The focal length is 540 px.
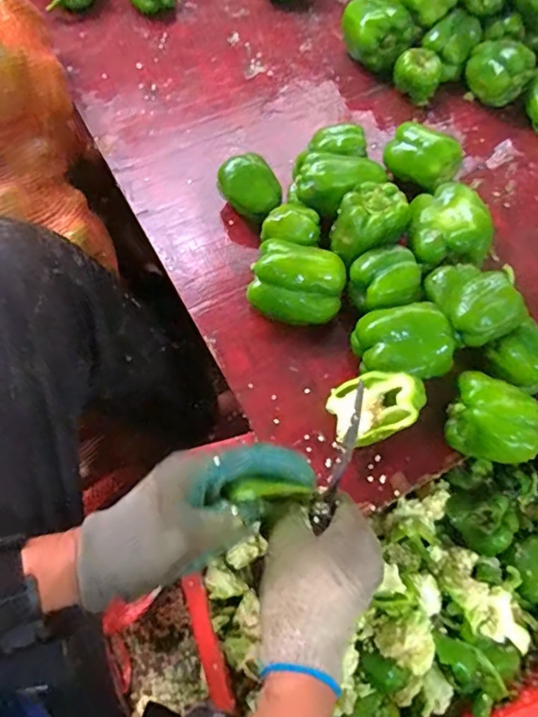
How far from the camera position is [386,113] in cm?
74.3

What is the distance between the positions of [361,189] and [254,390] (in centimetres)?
23.4

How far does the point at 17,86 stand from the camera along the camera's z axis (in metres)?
0.604

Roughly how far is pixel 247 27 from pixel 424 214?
1.416 ft

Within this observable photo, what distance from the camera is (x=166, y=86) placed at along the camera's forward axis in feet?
2.361

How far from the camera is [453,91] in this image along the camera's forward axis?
73.1 centimetres

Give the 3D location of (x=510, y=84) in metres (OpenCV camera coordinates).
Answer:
(0.303, -0.344, 0.679)

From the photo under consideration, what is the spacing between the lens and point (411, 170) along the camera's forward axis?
2.014 feet

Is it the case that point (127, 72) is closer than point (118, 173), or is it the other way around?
point (118, 173)

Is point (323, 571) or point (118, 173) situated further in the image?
point (118, 173)

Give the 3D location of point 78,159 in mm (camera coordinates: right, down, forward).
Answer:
(-250, -261, 709)

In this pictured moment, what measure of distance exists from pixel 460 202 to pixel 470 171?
0.129m

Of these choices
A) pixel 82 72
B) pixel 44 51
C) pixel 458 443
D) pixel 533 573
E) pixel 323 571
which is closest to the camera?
pixel 323 571

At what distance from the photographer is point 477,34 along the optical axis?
71.5 cm

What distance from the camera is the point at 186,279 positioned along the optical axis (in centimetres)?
60.3

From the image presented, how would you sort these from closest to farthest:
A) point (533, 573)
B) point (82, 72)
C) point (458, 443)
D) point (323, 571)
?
point (323, 571), point (458, 443), point (533, 573), point (82, 72)

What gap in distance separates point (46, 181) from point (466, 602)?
0.648 m

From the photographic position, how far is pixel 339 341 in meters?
0.568

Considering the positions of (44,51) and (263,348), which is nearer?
(263,348)

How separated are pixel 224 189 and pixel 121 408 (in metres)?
0.267

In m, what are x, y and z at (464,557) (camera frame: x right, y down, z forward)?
(0.202, 0.206, 0.561)

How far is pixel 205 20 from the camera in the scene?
2.563 feet

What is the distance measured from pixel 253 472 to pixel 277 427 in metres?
0.122
